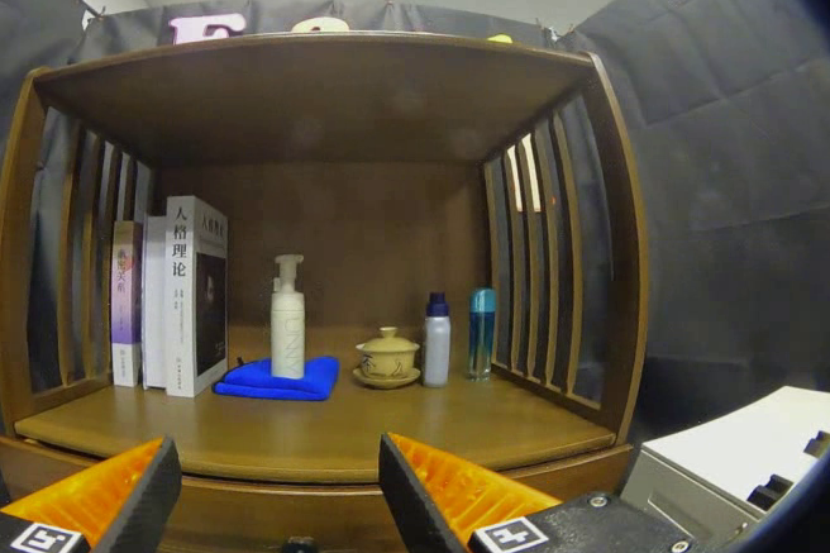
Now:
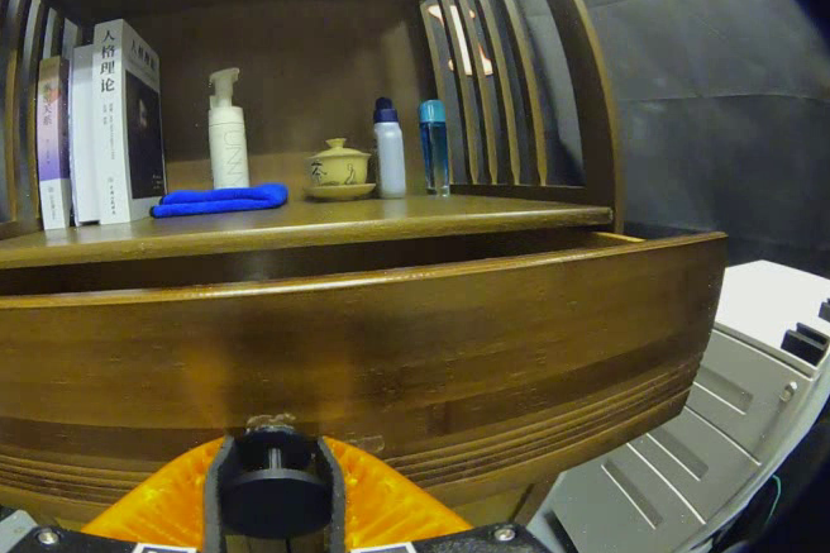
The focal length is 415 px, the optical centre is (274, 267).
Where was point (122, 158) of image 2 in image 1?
[189, 341]
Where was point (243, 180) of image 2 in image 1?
[299, 363]
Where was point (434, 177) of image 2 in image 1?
[477, 362]
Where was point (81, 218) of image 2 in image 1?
[149, 383]
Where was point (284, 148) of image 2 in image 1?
[339, 321]
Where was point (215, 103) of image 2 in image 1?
[279, 287]
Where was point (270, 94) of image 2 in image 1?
[331, 256]
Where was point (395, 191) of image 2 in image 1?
[437, 383]
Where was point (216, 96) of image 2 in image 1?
[280, 280]
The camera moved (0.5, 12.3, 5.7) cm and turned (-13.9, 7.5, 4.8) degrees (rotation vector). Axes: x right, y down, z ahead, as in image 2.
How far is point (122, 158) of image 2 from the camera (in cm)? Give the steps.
In image 1: (189, 341)
Lens distortion: too large to triangulate
Depth ≈ 39.3 cm
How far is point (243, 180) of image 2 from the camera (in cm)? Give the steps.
In image 1: (299, 363)
Lens distortion: too large to triangulate
Depth ≈ 46.8 cm
